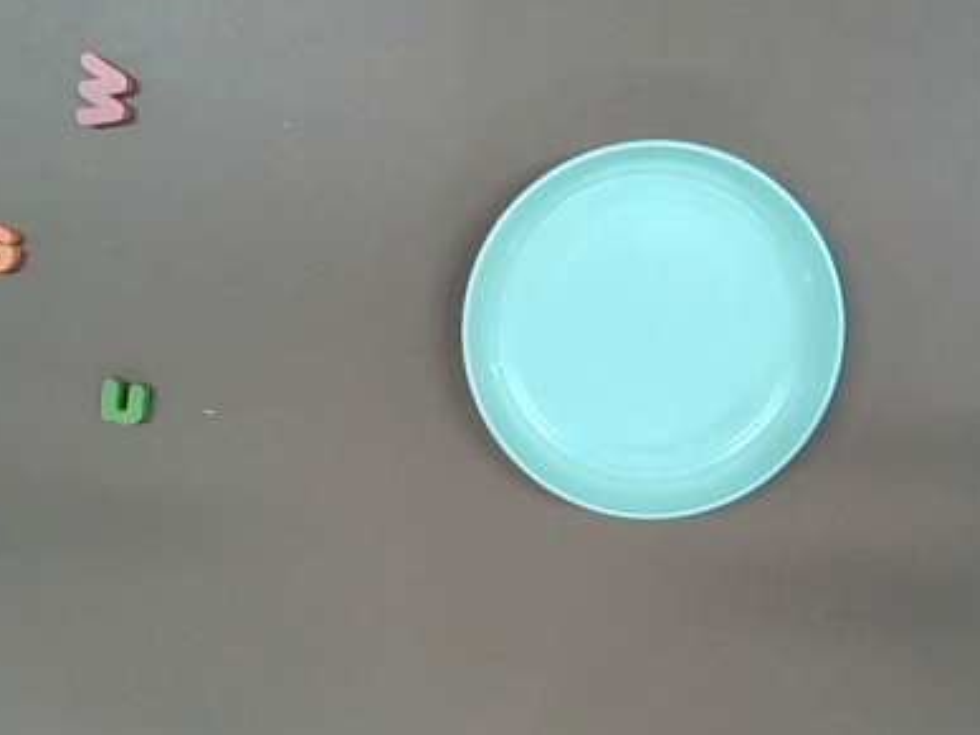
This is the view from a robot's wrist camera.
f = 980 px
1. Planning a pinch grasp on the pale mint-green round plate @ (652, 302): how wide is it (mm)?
197 millimeters
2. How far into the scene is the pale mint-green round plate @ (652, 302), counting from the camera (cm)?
52.5 centimeters
